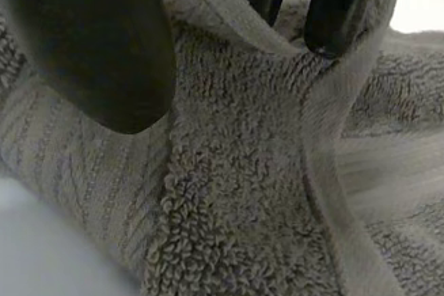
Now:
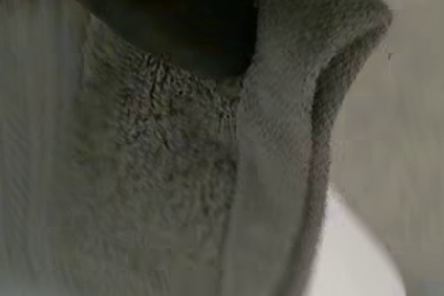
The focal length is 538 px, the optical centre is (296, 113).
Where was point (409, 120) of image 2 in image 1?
out of view
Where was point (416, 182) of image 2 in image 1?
out of view
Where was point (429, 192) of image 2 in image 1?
out of view
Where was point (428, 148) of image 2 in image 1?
out of view
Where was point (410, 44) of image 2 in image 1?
out of view
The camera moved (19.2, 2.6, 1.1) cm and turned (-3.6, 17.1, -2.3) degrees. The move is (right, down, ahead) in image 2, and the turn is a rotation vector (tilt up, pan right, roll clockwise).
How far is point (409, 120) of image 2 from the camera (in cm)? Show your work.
In image 1: out of view, so can't triangulate
Depth ≈ 57.8 cm
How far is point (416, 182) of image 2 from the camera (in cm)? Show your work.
In image 1: out of view, so can't triangulate
Depth ≈ 58.8 cm
